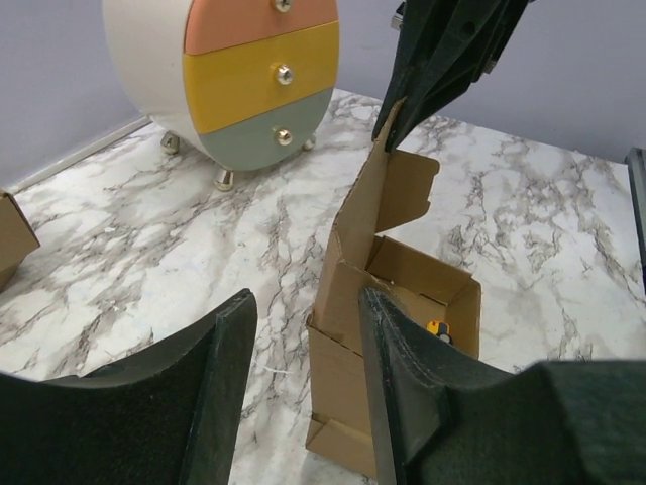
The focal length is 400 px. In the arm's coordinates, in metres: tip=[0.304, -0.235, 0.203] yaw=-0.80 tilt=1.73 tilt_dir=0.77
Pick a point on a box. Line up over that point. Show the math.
Box: at (18, 241)
Spot straight below the gripper: (304, 478)
Error right in the image ≈ -0.261 m
Error up in the image ≈ 0.169 m
Image right, in the arm's axes = (cos(yaw), sin(yaw)) = (cos(-0.80), sin(-0.80)) = (0.697, -0.717)
Image up, in the arm's axes = (-sin(yaw), cos(yaw)) = (0.717, 0.697)
Move = error right * image right + error up * image up = -0.261 * (0.697, -0.717) + 0.169 * (0.717, 0.697) = (-0.061, 0.305) m
Goal = tip + move = (0.304, -0.235) + (-0.061, 0.305) = (0.243, 0.070) m
Length of the move = sqrt((-0.061)^2 + 0.305^2) = 0.311 m
Lined up already (within 0.02 m)? 0.311 >= 0.02, so no
